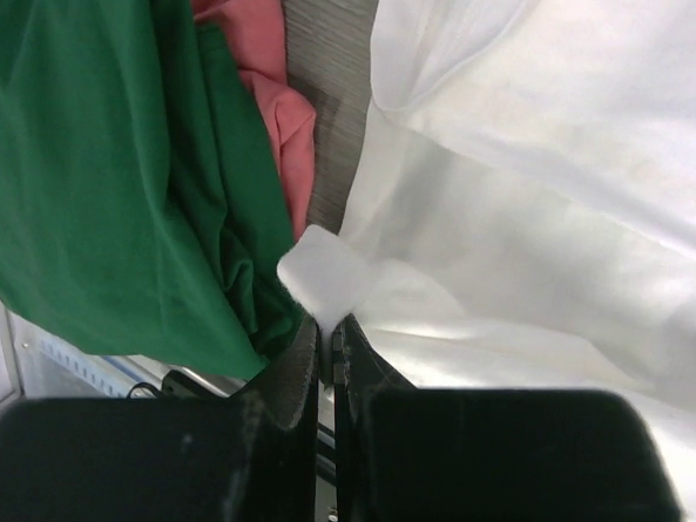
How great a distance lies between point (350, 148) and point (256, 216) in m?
0.06

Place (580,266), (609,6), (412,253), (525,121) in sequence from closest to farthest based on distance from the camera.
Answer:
(609,6) → (525,121) → (580,266) → (412,253)

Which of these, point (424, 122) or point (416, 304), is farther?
point (416, 304)

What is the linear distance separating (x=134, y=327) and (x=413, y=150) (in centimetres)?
16.0

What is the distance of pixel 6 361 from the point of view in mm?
529

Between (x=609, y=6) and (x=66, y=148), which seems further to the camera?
(x=66, y=148)

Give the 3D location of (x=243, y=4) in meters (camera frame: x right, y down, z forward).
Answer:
(-0.044, -0.108, 0.191)

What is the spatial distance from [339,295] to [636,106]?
13.0cm

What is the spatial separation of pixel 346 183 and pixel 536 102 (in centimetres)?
9.5

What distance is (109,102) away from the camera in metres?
0.19

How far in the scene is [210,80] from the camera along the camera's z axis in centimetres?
18.8

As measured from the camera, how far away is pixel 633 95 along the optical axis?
0.551ft

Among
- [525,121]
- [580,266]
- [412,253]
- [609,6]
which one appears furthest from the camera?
[412,253]

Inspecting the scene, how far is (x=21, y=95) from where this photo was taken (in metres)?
0.20

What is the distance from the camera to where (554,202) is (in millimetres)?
199

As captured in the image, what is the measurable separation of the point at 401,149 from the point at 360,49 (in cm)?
4.6

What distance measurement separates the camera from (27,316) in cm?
32.7

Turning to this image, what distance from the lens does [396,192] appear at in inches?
8.75

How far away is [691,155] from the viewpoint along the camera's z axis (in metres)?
0.17

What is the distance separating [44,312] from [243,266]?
16.0 centimetres

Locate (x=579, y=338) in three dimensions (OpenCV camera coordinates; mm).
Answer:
(109, 36, 216)

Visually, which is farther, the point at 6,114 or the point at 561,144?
the point at 6,114

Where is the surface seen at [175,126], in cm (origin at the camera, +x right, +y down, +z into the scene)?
(-7.1, -5.6, 18.8)
